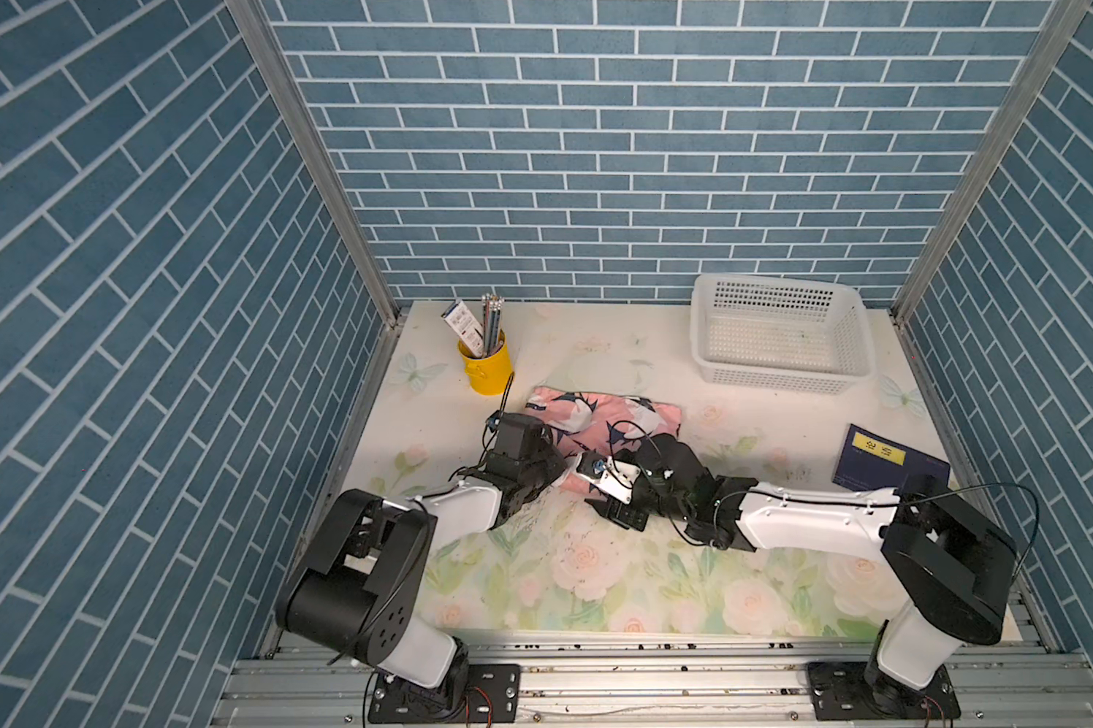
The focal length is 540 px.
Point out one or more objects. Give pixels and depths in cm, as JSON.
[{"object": "white paper card in cup", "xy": [456, 315], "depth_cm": 98.4}, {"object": "aluminium mounting rail frame", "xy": [614, 686], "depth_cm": 76.6}, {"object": "pens in cup", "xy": [491, 307], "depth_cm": 99.6}, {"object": "white plastic mesh basket", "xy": [769, 334], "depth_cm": 119.0}]
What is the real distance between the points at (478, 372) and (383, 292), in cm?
36.8
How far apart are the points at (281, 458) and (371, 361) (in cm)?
35.0
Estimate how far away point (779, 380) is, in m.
1.04
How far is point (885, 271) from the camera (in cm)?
119.6
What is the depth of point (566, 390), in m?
1.08
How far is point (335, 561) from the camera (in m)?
0.46
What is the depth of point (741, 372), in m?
1.03
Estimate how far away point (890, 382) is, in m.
1.12
